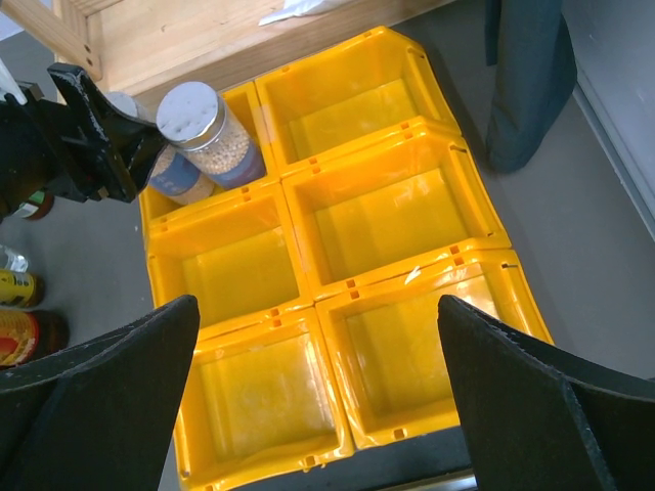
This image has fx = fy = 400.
> Work out how far the spot at pixel (450, 401) is from the camera's viewpoint.
[A] 14 inches [B] 21 inches [C] 9 inches
A
> Is the camera more than 7 inches away from the spot at pixel (182, 137)?
[A] Yes [B] No
A
> What is the distance between the camera and the spot at pixel (23, 304)?
[A] 9 inches [B] 19 inches
B
> How far from the spot at pixel (344, 346) is the spot at pixel (23, 304)?
[A] 16 inches [B] 23 inches [C] 8 inches [D] 11 inches
A
> Find the depth of the spot at pixel (344, 346).
[A] 13 inches [B] 27 inches
A
> Need depth of the spot at pixel (461, 112) from the camera.
[A] 17 inches [B] 9 inches
A
> Tell me how far into the scene the spot at pixel (305, 411) sits, measured from the camera.
[A] 32 inches [B] 15 inches
B
